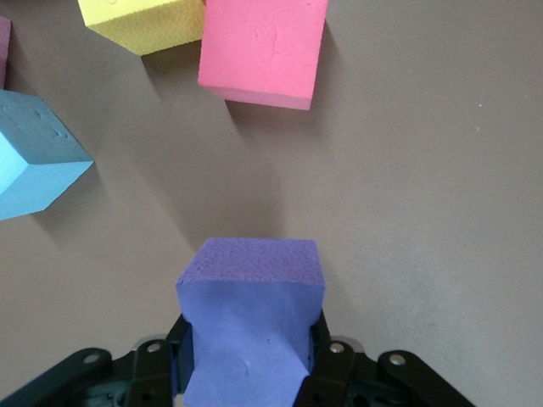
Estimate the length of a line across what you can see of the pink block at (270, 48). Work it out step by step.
Physical size ≈ 5.8 cm
Edge pixels: (202, 40), (317, 55)
Size in the image = √((317 - 202)² + (55 - 40)²) = 116 px
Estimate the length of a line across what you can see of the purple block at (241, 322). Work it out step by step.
Physical size ≈ 5.1 cm
Edge pixels: (190, 322), (314, 322)
Size in the image = 314 - 190 = 124 px
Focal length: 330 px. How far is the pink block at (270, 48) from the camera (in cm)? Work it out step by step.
Depth = focal length × physical size / size in the image = 330 × 5.8 / 116 = 16.5 cm
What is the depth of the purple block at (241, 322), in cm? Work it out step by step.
Depth = focal length × physical size / size in the image = 330 × 5.1 / 124 = 13.6 cm
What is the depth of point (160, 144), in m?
0.235
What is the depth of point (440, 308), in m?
0.244
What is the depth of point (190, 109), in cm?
22.9
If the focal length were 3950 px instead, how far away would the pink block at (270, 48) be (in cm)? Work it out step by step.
Depth = focal length × physical size / size in the image = 3950 × 5.8 / 116 = 197.5 cm
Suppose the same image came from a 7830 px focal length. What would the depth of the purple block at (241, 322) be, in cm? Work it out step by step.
Depth = focal length × physical size / size in the image = 7830 × 5.1 / 124 = 322.0 cm
